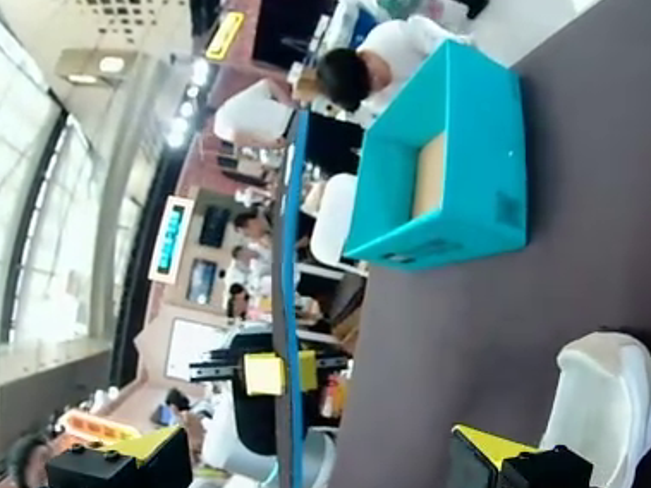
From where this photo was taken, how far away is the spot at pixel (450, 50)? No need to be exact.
About 46 centimetres.
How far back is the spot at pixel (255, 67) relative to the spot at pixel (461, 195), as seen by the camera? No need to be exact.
About 582 centimetres.
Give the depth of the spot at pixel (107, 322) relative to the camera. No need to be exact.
About 632 centimetres.
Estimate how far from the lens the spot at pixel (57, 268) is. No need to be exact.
About 517 centimetres.
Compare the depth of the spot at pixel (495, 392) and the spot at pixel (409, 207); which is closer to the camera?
The spot at pixel (495, 392).
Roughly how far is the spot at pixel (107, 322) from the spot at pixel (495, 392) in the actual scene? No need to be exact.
About 766 centimetres.
